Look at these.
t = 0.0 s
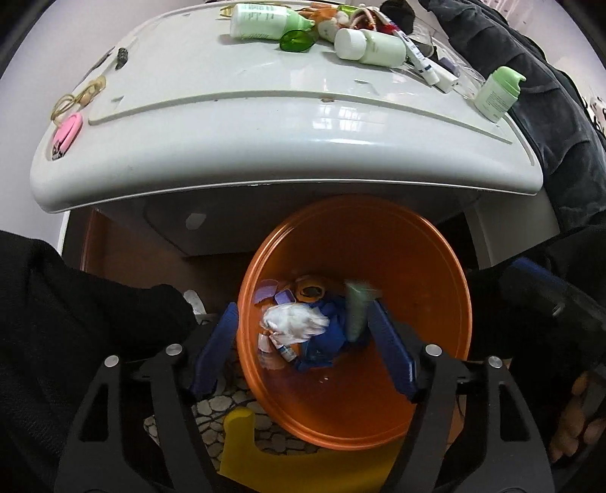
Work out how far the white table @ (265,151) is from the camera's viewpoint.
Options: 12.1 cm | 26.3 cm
12.1 cm
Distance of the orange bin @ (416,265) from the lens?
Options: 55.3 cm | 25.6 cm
25.6 cm
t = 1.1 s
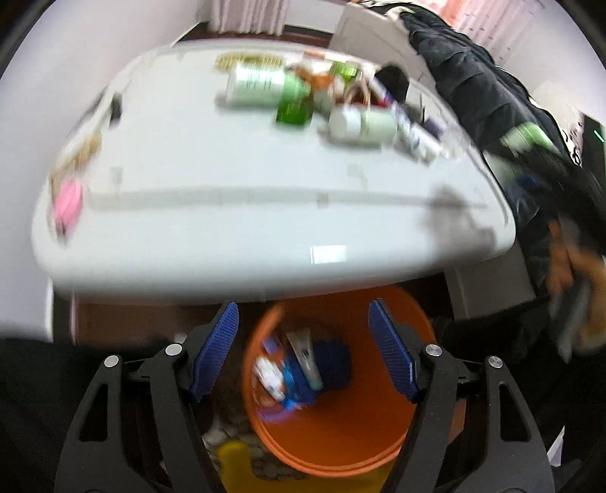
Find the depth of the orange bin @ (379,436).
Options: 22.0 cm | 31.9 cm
22.0 cm
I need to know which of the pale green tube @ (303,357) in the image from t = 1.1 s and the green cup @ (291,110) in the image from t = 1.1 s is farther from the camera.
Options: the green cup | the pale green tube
the pale green tube
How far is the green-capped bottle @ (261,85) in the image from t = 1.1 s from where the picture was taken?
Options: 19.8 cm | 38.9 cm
19.8 cm
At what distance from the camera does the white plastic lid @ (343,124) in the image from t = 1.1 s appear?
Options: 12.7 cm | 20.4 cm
20.4 cm
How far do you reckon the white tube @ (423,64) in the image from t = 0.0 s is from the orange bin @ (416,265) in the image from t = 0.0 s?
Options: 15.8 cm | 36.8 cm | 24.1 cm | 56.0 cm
24.1 cm
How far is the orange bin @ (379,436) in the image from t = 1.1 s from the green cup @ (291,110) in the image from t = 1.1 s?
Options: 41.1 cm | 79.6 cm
41.1 cm
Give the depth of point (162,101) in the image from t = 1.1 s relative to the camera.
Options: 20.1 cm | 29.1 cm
20.1 cm
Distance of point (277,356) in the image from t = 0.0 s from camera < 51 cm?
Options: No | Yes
Yes
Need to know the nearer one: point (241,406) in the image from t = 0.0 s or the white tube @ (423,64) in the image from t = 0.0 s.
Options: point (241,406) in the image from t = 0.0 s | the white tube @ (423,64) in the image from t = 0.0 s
the white tube @ (423,64) in the image from t = 0.0 s
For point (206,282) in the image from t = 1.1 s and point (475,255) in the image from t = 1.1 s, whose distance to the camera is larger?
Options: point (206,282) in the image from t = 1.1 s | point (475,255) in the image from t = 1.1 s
point (475,255) in the image from t = 1.1 s
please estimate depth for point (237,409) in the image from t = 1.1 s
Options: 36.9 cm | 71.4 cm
36.9 cm
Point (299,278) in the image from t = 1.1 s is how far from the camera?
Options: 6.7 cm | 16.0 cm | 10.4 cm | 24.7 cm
16.0 cm
